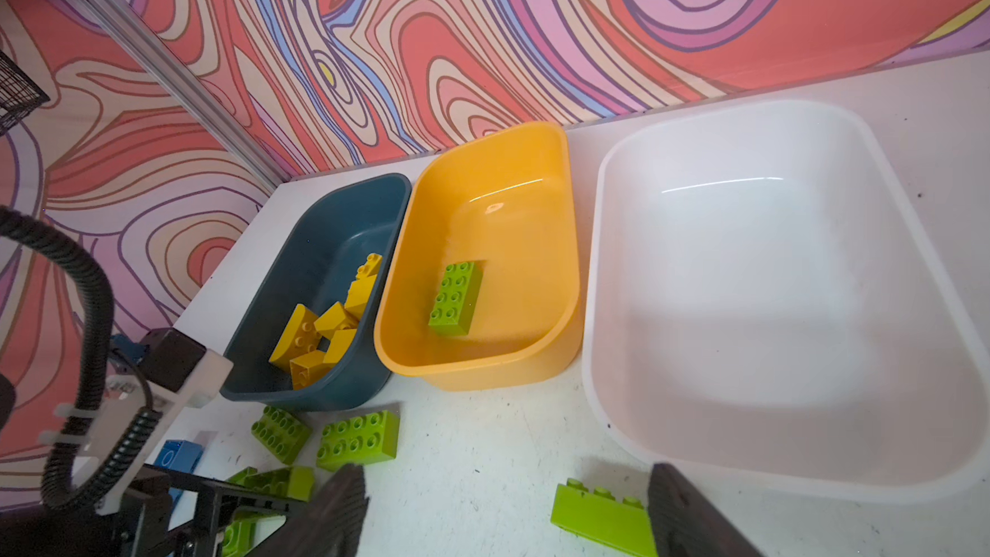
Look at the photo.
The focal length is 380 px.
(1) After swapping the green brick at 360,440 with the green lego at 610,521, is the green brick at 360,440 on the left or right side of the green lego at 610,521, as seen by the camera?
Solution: Right
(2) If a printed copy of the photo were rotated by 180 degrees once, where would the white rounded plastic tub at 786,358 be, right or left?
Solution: Left
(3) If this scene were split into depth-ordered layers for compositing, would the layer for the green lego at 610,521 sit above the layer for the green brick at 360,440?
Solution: Yes
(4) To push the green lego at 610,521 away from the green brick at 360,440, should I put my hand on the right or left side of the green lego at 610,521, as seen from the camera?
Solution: Left
